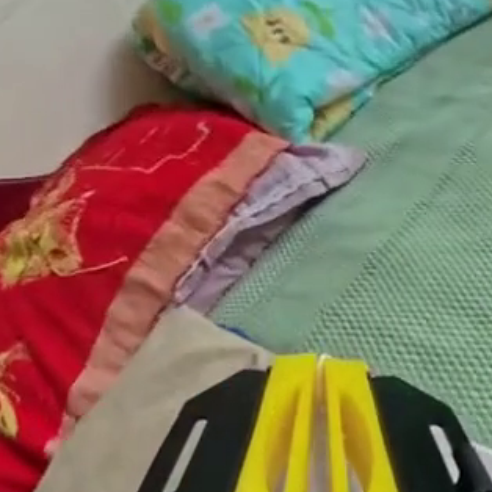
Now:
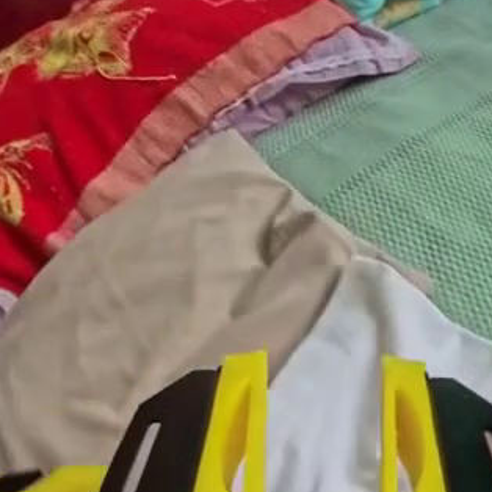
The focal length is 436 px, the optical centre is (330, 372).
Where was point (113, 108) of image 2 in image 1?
[77, 304]
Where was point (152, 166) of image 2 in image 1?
[127, 353]
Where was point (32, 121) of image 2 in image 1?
[7, 332]
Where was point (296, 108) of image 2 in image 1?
[257, 253]
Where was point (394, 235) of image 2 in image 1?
[383, 368]
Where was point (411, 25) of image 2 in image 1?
[349, 128]
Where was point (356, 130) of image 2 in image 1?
[320, 260]
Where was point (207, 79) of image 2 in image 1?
[158, 250]
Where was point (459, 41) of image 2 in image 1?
[402, 126]
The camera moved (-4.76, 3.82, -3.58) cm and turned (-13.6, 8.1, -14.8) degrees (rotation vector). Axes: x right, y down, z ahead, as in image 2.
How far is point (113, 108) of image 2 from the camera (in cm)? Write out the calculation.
Same point in image 1: (77, 304)
Lens distortion: too large to triangulate
Depth ≈ 33.6 cm
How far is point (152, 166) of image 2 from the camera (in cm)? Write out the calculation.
Same point in image 1: (127, 353)
Lens distortion: too large to triangulate
Depth ≈ 36.6 cm
